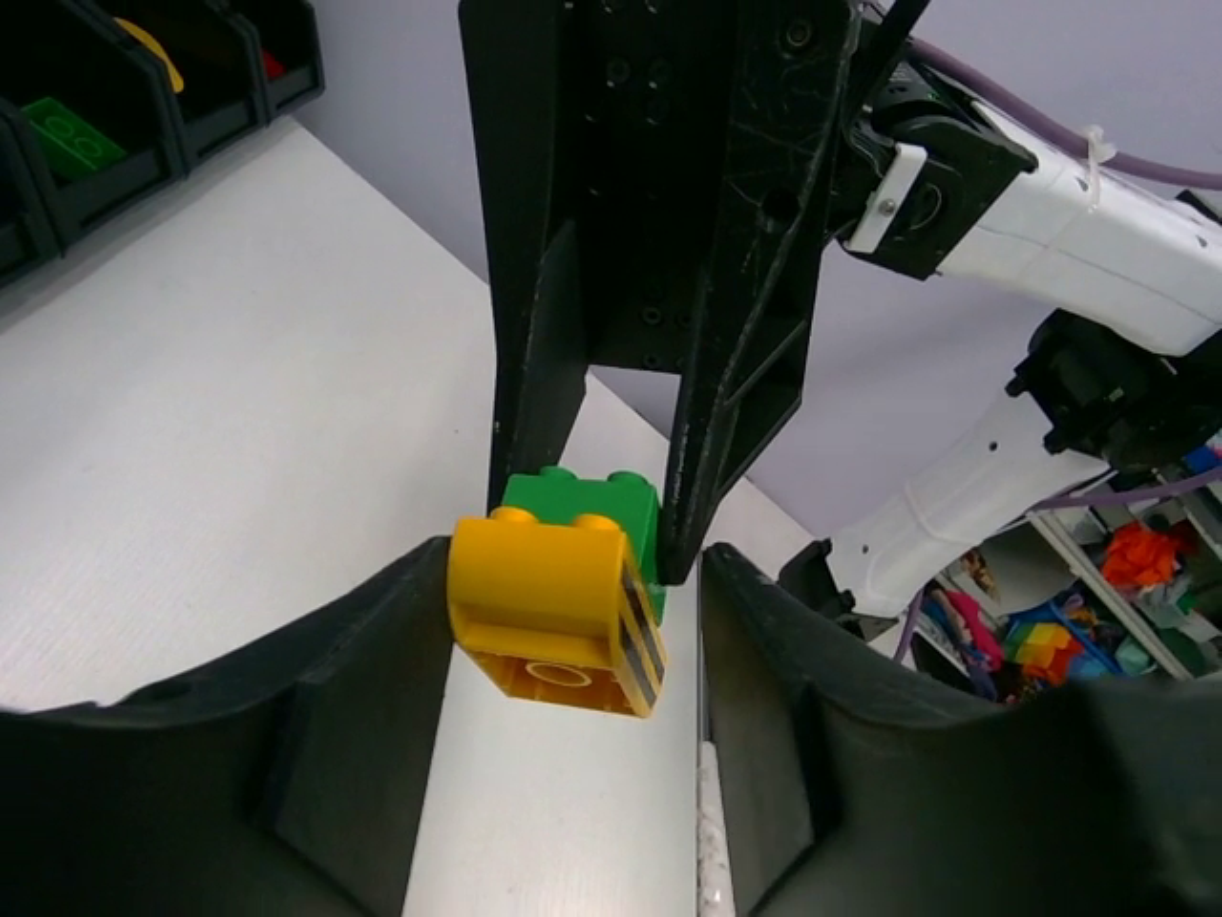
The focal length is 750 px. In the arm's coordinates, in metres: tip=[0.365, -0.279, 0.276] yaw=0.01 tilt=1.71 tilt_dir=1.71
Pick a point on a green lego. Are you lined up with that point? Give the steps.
Green lego: pixel (554, 495)
Going straight down, the gripper lands at: (575, 554)
Error right in the image ≈ -0.008 m
Error up in the image ≈ 0.011 m
Image right, in the arm's axes = (cos(yaw), sin(yaw)) = (cos(0.01), sin(0.01)) = (1.000, 0.010)
Image up, in the arm's axes = (-sin(yaw), cos(yaw)) = (-0.010, 1.000)
Move = error right × image right + error up × image up = -0.008 × (1.000, 0.010) + 0.011 × (-0.010, 1.000) = (-0.008, 0.011) m
Target = tip + move = (0.365, -0.279) + (-0.008, 0.011) = (0.357, -0.268) m
Distance to move = √((-0.008)² + 0.011²) = 0.014 m
Lined up (within 0.02 m)? 0.014 < 0.02, so yes
